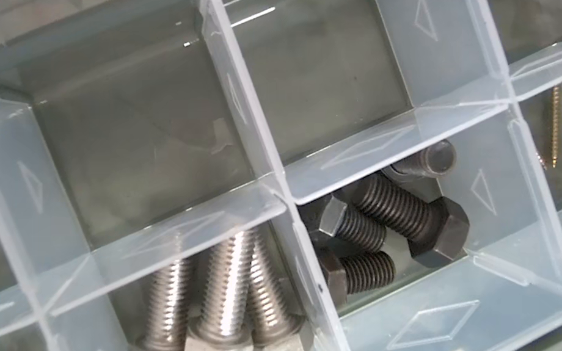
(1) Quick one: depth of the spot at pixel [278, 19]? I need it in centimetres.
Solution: Roughly 16.6 cm from the viewpoint.
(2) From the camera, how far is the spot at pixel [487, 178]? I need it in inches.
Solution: Approximately 6.0 in.
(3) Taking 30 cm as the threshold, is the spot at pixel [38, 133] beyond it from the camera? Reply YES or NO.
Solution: NO
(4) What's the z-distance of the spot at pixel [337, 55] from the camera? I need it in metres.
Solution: Looks like 0.172 m.
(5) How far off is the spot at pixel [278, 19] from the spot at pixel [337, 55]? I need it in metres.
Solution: My estimate is 0.028 m.
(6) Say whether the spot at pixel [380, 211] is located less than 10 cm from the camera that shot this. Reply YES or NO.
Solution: NO
